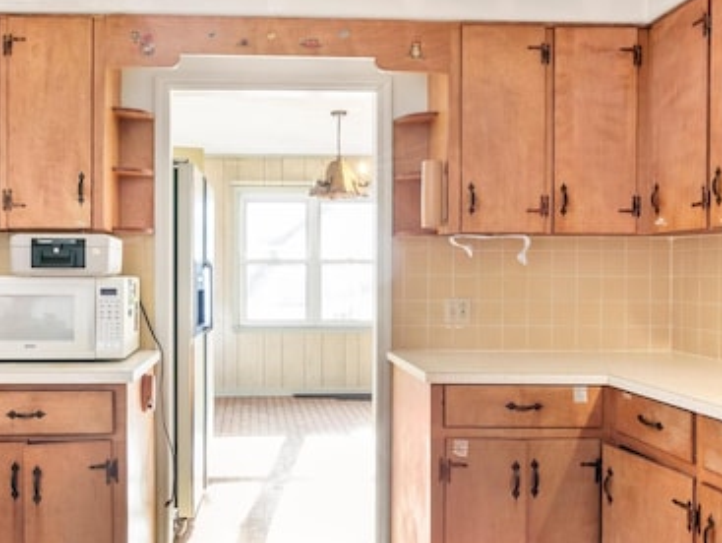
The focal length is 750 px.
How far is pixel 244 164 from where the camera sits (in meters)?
7.08

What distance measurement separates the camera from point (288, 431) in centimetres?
553

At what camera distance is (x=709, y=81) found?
2.69 m

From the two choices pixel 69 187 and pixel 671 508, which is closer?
pixel 671 508

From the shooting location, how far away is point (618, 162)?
3038 millimetres

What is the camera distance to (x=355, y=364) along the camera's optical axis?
7209 millimetres

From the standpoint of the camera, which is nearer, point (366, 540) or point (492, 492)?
point (492, 492)

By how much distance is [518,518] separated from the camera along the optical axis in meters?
2.61

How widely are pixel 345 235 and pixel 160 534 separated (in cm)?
455

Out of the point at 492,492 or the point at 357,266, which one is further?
the point at 357,266

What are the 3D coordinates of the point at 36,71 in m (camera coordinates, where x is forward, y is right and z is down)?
(2.68, -1.21, -0.74)

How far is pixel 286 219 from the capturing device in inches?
284

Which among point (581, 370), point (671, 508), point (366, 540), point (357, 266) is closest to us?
point (671, 508)

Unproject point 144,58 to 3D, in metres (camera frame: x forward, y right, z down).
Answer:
(2.81, -0.83, -0.81)

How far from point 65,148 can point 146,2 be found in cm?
63

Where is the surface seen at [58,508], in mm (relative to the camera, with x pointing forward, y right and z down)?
(2349, -1000, 784)

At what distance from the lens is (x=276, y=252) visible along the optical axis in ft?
23.6

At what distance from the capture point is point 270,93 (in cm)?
321

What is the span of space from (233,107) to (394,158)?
2.32m

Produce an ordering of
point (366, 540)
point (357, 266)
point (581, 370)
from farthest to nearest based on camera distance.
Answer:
point (357, 266), point (366, 540), point (581, 370)

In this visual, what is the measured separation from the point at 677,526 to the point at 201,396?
2.38m

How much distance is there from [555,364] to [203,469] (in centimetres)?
201

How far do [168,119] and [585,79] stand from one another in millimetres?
1649
